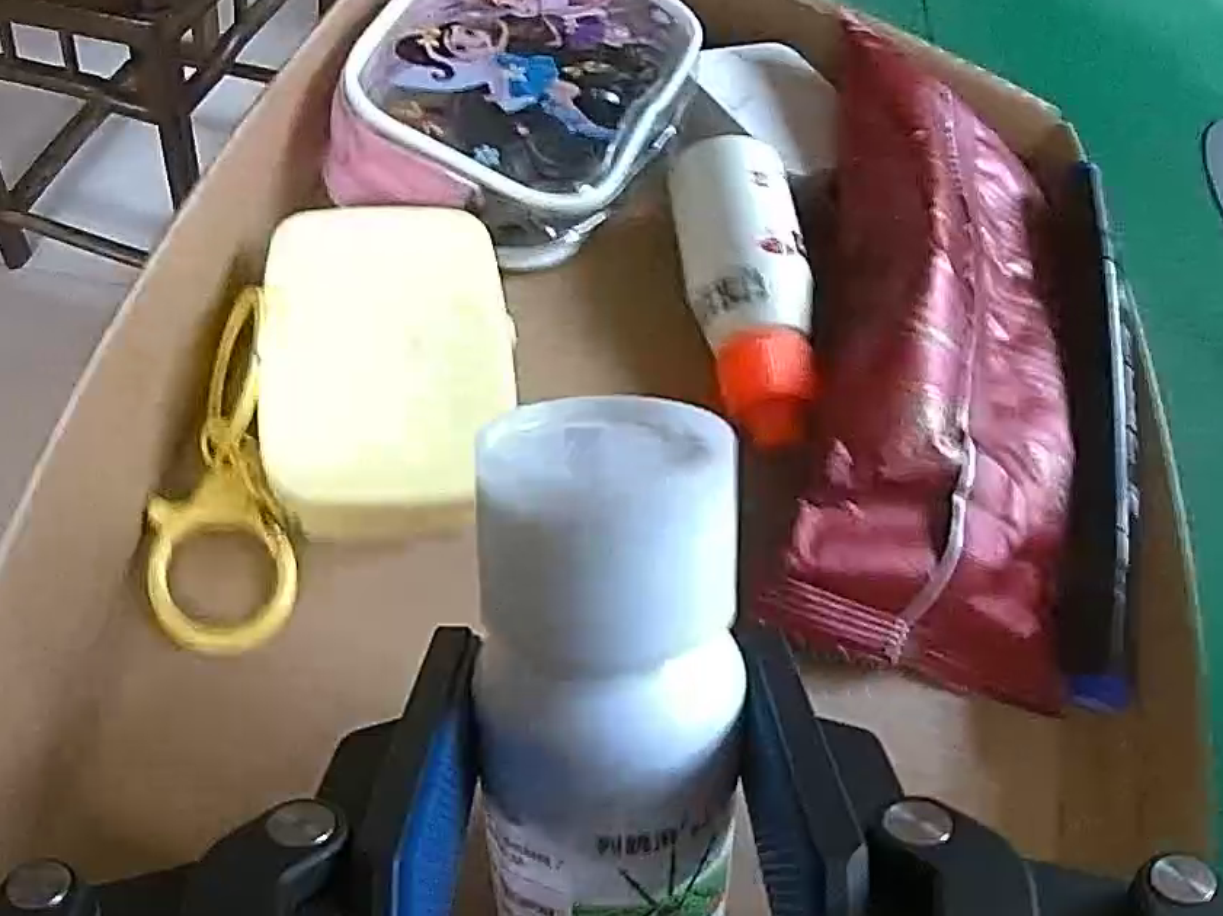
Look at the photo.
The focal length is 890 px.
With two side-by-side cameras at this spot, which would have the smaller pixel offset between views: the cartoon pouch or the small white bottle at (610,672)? the cartoon pouch
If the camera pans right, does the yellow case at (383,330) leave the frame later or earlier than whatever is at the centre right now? earlier
